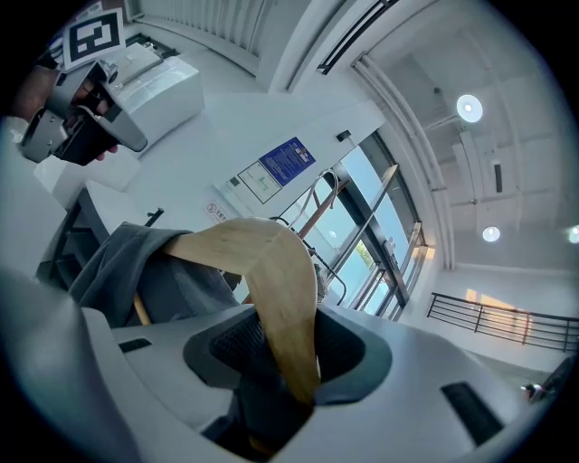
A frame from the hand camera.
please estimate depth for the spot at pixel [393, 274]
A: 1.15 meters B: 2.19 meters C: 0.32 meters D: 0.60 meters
B
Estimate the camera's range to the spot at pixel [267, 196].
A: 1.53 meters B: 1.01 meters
B
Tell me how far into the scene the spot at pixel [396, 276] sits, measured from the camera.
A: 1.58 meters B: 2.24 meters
B
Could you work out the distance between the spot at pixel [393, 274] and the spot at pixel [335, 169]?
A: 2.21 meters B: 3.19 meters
A
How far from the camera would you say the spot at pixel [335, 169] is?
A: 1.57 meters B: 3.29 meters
A
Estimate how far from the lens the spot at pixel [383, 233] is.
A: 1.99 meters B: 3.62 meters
A
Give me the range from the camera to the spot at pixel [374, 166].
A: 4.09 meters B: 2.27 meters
B
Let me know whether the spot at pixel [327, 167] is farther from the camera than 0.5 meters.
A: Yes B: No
A
